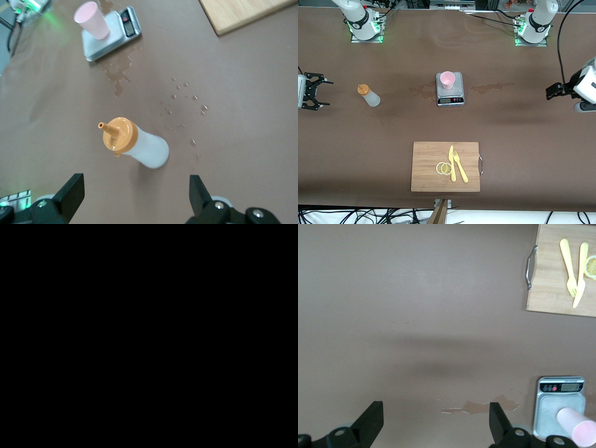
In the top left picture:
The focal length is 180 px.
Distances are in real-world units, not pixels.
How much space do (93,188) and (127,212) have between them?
0.357 feet

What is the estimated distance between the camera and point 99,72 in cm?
57.7

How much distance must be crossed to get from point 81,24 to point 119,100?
244mm

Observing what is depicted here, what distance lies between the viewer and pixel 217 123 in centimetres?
37.8

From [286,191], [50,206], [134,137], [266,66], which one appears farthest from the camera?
[266,66]

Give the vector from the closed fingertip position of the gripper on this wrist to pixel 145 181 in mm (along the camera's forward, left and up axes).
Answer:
(229, -1, -91)

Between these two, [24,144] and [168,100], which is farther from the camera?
[24,144]

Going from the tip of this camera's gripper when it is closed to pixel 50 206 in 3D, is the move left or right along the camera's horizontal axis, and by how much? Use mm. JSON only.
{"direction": "left", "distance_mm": 46}

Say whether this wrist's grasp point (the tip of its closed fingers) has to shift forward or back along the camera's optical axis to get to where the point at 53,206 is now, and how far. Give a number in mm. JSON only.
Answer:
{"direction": "back", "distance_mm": 62}

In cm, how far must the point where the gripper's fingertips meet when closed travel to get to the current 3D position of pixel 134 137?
10.8

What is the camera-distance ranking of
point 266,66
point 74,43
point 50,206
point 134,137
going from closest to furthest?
point 50,206 < point 134,137 < point 266,66 < point 74,43

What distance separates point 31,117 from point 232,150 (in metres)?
0.649

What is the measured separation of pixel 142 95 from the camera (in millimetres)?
480

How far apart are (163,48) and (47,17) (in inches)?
27.82

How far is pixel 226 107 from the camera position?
38.4cm

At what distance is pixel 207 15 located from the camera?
483 mm

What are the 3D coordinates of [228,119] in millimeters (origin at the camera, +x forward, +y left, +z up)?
(373, -163, -14)

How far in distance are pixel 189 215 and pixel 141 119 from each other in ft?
0.761

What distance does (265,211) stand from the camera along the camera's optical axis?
0.095 m

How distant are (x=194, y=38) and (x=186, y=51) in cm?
4.5

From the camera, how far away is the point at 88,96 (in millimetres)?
558

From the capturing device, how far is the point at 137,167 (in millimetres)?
411

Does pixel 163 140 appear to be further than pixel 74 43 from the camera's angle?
No

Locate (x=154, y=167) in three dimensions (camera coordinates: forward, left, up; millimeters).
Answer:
(386, -10, -118)

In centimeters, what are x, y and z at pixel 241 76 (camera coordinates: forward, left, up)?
(39.5, -20.1, 7.9)

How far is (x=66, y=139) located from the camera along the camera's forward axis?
527mm

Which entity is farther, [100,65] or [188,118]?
[100,65]
